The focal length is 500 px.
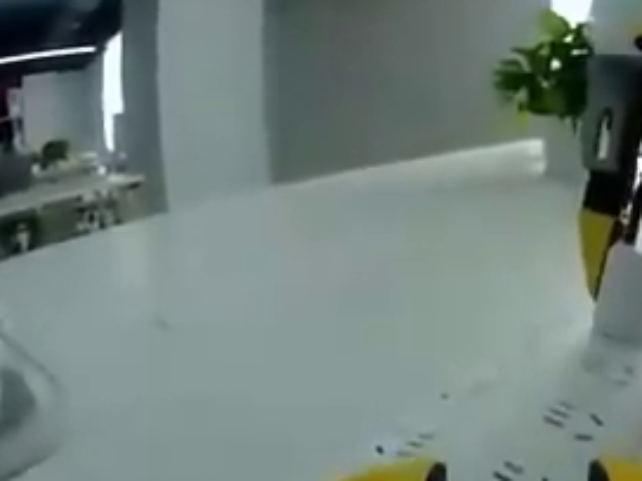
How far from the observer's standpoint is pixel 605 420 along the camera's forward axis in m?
0.191

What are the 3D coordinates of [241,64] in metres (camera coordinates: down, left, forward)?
(-1.115, 0.579, 3.130)

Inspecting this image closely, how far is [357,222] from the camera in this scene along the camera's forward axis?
66.7 centimetres

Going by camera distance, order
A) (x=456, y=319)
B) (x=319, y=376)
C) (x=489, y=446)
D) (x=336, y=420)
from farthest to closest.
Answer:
(x=456, y=319), (x=319, y=376), (x=336, y=420), (x=489, y=446)

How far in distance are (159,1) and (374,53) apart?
1.407 metres

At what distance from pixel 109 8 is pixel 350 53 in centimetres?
264.1

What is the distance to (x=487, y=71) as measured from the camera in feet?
8.013

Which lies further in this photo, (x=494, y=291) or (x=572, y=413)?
(x=494, y=291)

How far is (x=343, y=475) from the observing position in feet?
0.660

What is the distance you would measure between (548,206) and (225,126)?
9.144 feet

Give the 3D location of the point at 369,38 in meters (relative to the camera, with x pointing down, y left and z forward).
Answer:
(-1.261, -0.244, 2.970)

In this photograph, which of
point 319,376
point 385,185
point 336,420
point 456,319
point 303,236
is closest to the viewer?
point 336,420

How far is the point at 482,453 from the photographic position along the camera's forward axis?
19.2cm

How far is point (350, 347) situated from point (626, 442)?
0.596 feet

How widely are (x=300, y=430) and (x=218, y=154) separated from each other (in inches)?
121.38

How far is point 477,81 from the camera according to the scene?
249.5 centimetres

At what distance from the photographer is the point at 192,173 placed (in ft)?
10.162

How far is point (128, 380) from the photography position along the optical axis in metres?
0.307

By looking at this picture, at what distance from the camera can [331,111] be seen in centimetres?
333.5

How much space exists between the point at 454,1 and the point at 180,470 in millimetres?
2795

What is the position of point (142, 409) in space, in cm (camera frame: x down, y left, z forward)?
(9.5, 11.2, 27.1)

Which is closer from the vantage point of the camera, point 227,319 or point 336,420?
point 336,420

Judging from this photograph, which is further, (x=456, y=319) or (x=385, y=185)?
(x=385, y=185)
